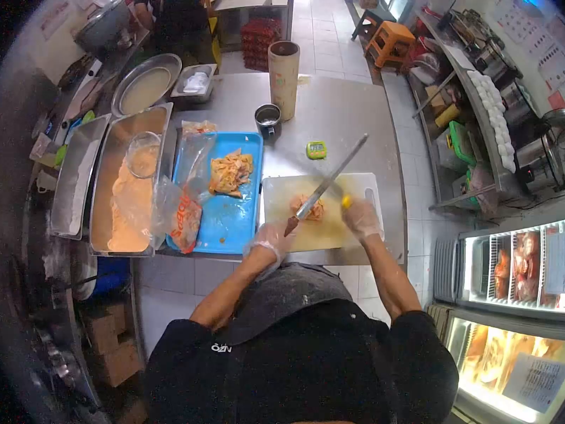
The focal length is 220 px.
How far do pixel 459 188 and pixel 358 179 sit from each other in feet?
4.044

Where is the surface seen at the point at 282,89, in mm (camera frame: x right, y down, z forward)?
(-6, -382, 597)

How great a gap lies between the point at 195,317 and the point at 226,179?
0.415 meters

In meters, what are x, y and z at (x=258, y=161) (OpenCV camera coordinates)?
(-0.080, -0.167, 0.698)

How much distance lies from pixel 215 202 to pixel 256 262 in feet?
1.134

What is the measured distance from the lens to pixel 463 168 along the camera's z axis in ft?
4.059

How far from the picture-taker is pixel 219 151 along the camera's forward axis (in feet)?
2.302

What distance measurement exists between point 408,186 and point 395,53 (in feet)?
4.708

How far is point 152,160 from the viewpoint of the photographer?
27.47 inches

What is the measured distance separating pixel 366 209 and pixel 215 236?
469 mm

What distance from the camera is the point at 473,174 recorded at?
1177mm

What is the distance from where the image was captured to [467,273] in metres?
1.087

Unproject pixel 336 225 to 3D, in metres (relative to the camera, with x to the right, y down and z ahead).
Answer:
(0.163, 0.042, 0.647)

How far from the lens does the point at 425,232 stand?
4.883 ft

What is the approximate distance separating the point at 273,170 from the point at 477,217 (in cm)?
151.2

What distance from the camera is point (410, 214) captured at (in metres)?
1.587

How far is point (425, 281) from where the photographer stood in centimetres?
141.2

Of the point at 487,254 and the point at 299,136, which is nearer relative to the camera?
the point at 299,136

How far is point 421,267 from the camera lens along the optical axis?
1486 mm
